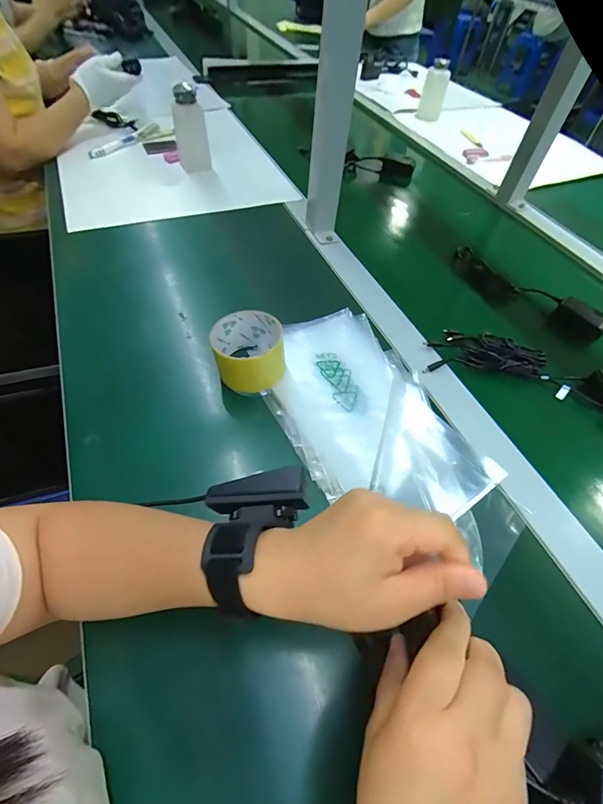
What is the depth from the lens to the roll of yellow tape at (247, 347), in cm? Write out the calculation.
Edge pixels: (247, 310), (247, 394)
Physical size across the line of sight ≈ 9.9 cm
Size in the image = 394 - 310 = 84 px
Focal length ≈ 370 px
Depth = focal length * physical size / size in the image = 370 * 9.9 / 84 = 43.6 cm
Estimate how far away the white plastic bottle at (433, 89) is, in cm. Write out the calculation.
Edge pixels: (444, 58), (426, 121)
Physical size across the line of sight ≈ 18.1 cm
Size in the image = sqrt((444 - 426)^2 + (121 - 58)^2) = 66 px
Depth = focal length * physical size / size in the image = 370 * 18.1 / 66 = 101.5 cm
